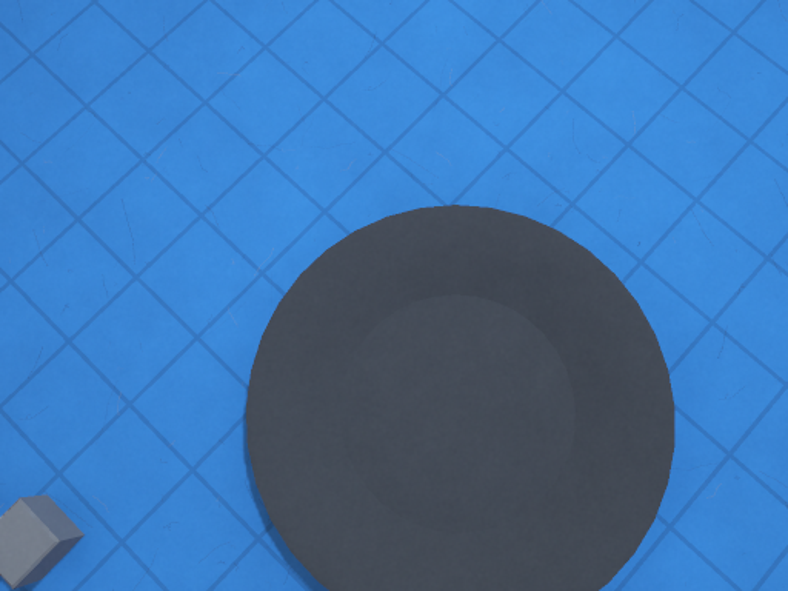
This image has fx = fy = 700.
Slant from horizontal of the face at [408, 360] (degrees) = 0
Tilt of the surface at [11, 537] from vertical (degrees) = 90
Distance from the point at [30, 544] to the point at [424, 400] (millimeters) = 203
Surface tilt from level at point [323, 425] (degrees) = 20
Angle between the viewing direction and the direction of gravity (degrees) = 13
